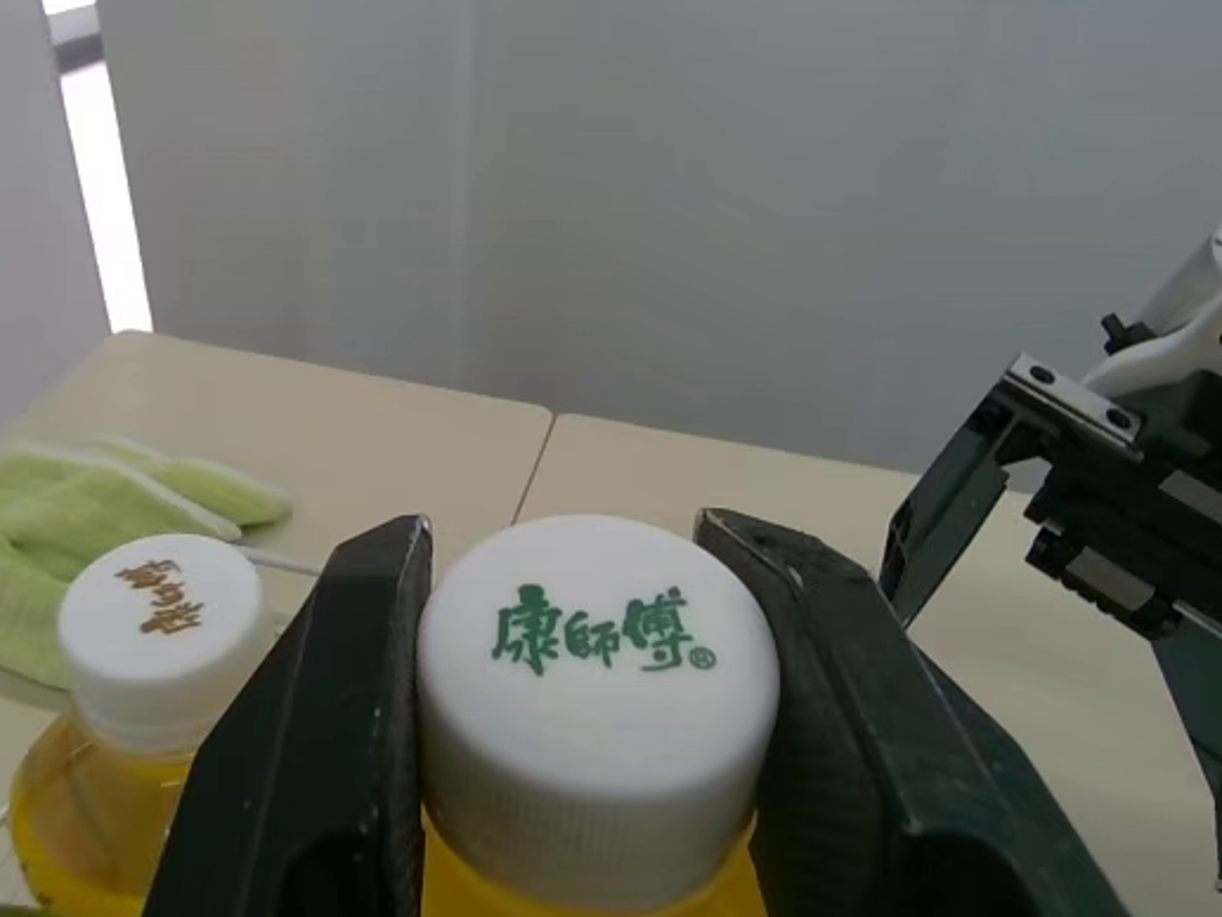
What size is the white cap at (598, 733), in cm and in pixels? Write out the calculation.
Physical size: about 3.3 cm
Edges: (598, 516), (598, 908)
Size in pixels = 908 - 516 = 392 px
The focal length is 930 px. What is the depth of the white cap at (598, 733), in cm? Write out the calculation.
Distance = focal length * physical size / size in pixels = 930 * 3.3 / 392 = 7.8 cm
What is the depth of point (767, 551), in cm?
8.4
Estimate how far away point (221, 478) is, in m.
0.581
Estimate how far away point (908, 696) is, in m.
0.065
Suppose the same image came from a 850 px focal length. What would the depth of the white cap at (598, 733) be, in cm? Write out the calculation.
Distance = focal length * physical size / size in pixels = 850 * 3.3 / 392 = 7.2 cm
